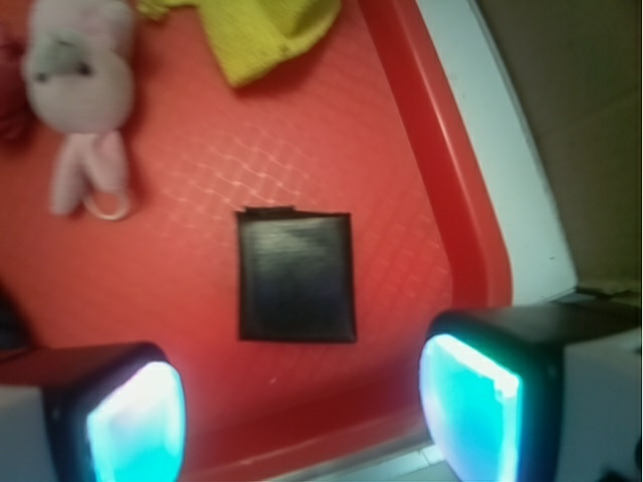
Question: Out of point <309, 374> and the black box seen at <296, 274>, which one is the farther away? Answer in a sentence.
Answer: Between point <309, 374> and the black box seen at <296, 274>, the more distant from the lens is point <309, 374>.

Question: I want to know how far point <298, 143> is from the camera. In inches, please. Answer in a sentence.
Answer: The distance between the lens and point <298, 143> is 5.6 inches.

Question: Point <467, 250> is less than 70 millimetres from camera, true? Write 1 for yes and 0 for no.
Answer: 0

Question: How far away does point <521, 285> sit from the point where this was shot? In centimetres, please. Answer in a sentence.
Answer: The camera is separated from point <521, 285> by 14.9 centimetres.

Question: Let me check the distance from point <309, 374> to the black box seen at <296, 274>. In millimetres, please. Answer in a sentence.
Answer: In the real scene, point <309, 374> and the black box seen at <296, 274> are separated by 51 millimetres, point to point.

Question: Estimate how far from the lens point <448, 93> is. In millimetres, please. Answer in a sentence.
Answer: In camera coordinates, point <448, 93> has a depth of 132 millimetres.

